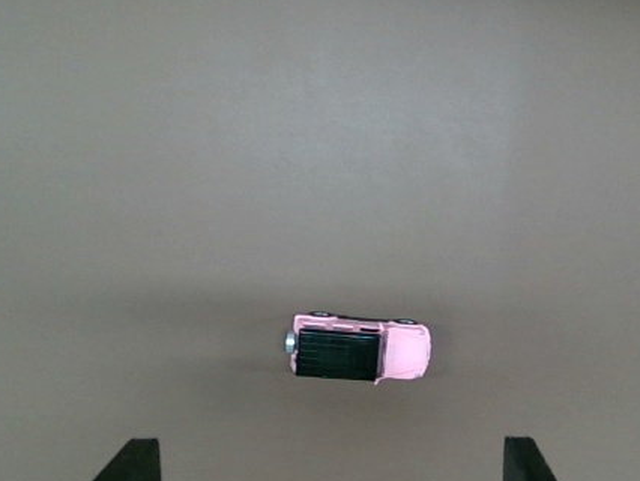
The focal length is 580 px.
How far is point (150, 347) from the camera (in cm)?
54.1
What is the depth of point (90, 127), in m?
0.525
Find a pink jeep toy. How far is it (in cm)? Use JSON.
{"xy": [329, 346], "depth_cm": 50.7}
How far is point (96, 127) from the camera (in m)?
0.526
